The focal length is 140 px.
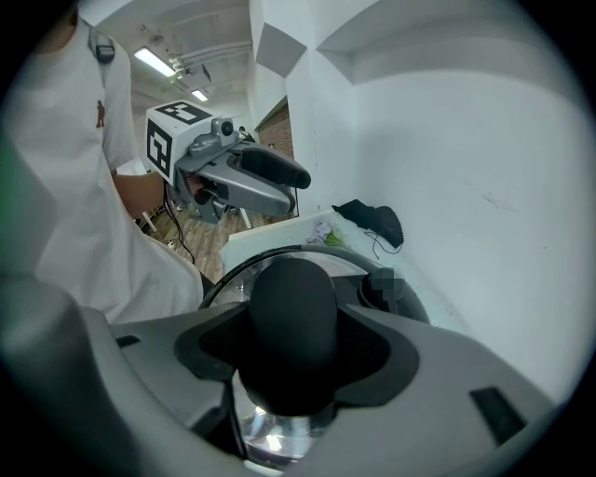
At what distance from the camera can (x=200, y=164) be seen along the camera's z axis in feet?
0.370

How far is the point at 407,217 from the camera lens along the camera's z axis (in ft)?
1.419

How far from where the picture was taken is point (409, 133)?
1.026 feet

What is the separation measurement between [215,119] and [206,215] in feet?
0.407

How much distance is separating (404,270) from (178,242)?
8.924 ft

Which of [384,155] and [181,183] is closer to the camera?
[181,183]

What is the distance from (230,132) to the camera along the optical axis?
14.0 cm

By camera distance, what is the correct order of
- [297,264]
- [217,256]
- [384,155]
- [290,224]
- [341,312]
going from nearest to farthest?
[341,312] < [297,264] < [384,155] < [290,224] < [217,256]

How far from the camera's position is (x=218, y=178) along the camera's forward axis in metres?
0.112

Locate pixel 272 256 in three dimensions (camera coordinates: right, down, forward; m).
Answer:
(-0.033, 0.028, 0.182)

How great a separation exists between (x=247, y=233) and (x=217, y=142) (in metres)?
0.524

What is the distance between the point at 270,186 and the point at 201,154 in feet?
0.280

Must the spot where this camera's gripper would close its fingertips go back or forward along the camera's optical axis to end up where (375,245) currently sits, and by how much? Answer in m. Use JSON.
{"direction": "forward", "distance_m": 0.381}

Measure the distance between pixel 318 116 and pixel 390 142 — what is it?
0.990ft

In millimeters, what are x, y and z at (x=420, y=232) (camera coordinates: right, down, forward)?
(423, -10, 393)

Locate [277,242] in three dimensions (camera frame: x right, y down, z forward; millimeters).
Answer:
(-81, 29, 558)

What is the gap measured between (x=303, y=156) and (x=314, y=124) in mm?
249

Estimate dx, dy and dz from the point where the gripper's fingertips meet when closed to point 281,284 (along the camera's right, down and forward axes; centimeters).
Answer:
(-0.5, -1.5, 0.0)

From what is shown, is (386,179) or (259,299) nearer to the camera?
(259,299)

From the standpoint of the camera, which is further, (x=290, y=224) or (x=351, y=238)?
(x=290, y=224)

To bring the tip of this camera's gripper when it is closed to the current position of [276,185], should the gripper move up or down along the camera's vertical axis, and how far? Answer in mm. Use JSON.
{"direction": "up", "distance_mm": 99}

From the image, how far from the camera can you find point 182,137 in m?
0.094

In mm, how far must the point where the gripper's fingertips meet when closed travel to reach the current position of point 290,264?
31

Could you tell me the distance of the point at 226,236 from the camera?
1.885 meters

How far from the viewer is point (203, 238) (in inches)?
74.46

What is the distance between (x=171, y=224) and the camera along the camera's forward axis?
2.356 meters

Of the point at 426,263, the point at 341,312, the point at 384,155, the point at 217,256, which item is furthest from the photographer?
the point at 217,256
